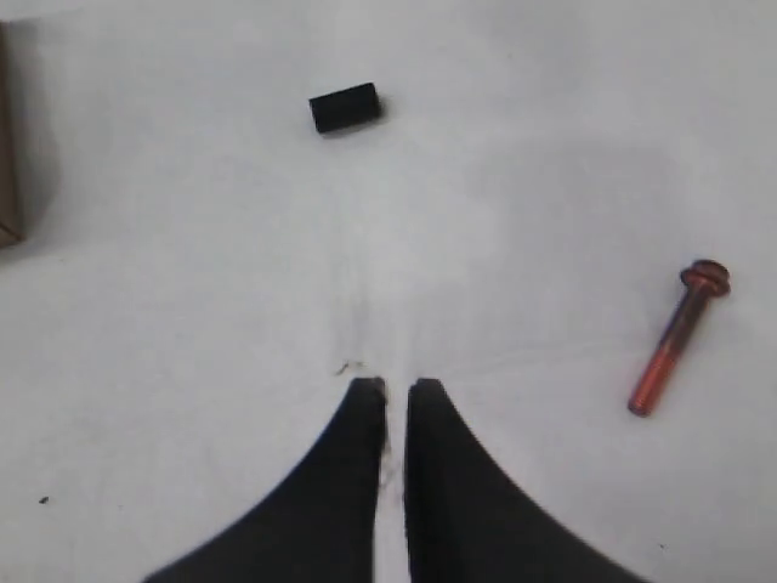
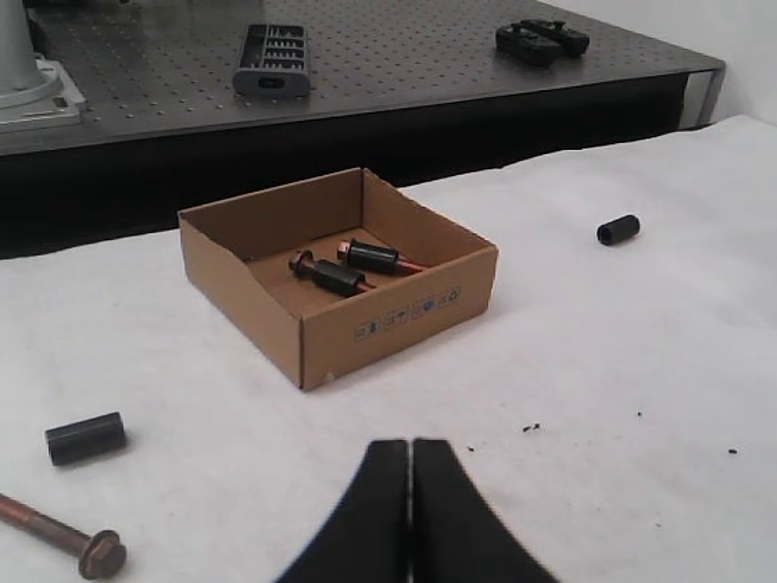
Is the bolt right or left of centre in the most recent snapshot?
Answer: left
